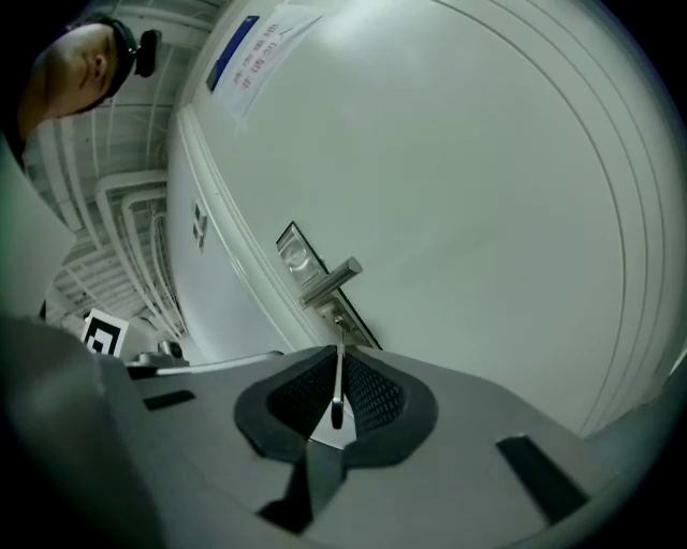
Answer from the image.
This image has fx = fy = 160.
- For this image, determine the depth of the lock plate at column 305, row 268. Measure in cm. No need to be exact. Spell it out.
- Twenty-nine centimetres
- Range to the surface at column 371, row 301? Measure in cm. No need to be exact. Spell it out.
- Twenty-six centimetres
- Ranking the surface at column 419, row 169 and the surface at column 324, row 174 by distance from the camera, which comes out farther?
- The surface at column 324, row 174
